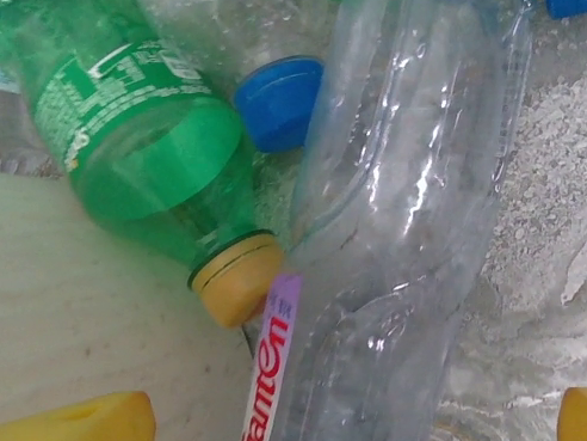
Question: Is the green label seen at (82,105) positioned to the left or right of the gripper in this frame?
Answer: left

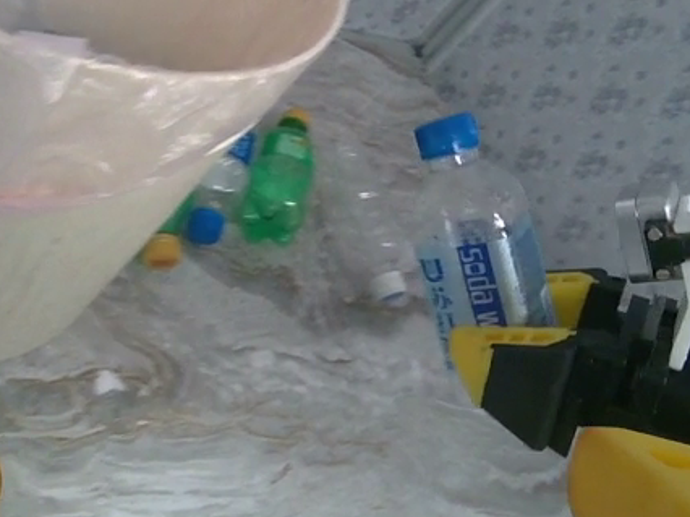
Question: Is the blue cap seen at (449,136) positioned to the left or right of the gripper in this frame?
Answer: right

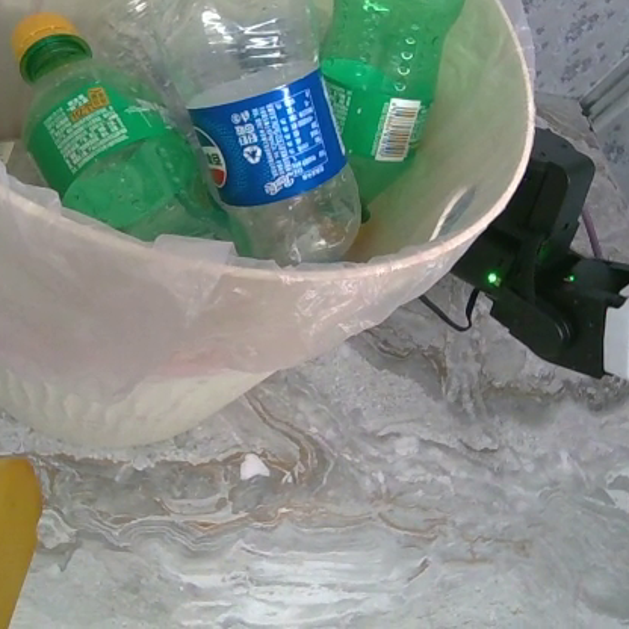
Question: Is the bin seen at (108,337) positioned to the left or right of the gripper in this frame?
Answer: left

